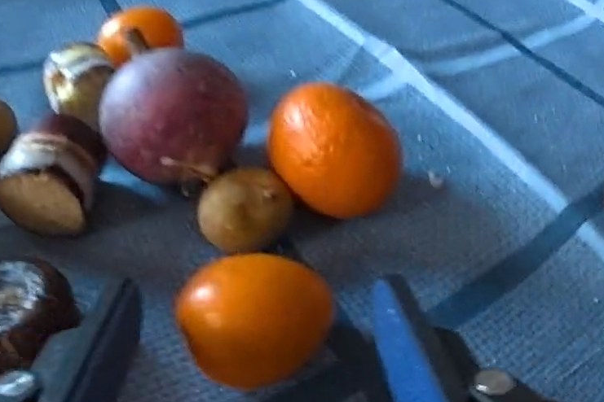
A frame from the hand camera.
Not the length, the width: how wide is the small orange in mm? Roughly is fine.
38
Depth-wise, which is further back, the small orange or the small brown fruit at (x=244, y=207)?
small brown fruit
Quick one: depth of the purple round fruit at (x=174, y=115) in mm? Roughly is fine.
151
